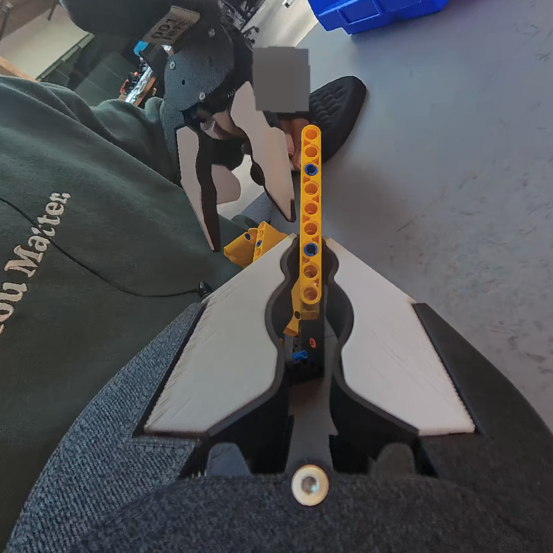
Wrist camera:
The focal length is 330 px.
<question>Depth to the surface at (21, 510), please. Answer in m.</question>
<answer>It's 0.204 m away.</answer>
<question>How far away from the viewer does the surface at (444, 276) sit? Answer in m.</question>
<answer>Depth: 0.187 m.</answer>
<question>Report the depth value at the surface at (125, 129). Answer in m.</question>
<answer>0.391 m.</answer>
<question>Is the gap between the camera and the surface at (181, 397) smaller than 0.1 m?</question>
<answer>Yep.</answer>
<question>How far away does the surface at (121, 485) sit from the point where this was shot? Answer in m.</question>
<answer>0.059 m, roughly.</answer>
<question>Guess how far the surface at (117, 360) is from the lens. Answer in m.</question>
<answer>0.244 m from the camera.</answer>
